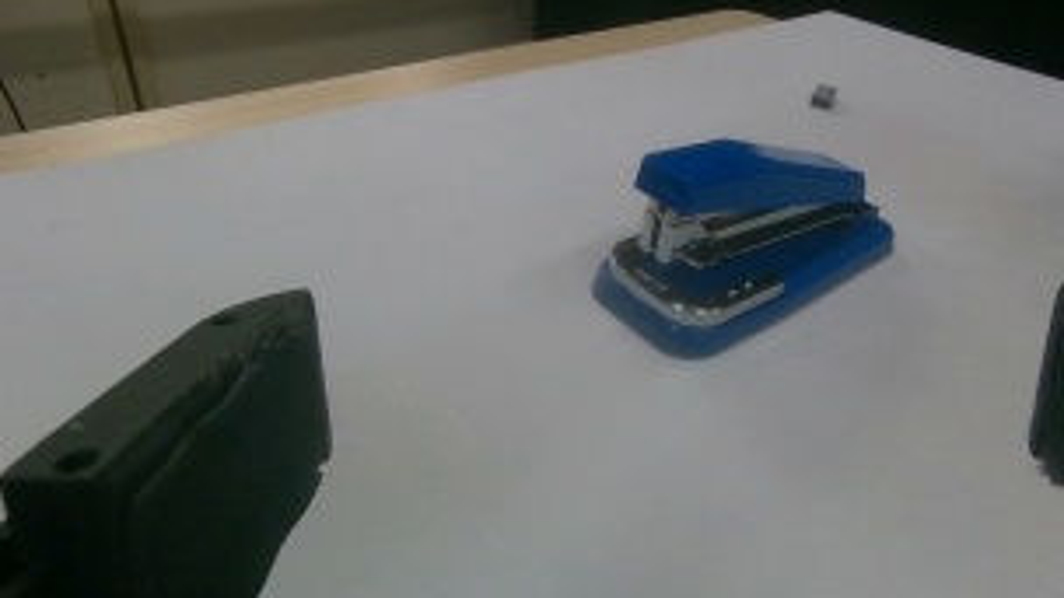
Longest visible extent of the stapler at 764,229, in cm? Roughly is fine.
Looks like 11 cm.

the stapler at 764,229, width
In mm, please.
Roughly 70 mm.

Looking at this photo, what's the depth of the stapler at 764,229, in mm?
Approximately 287 mm.

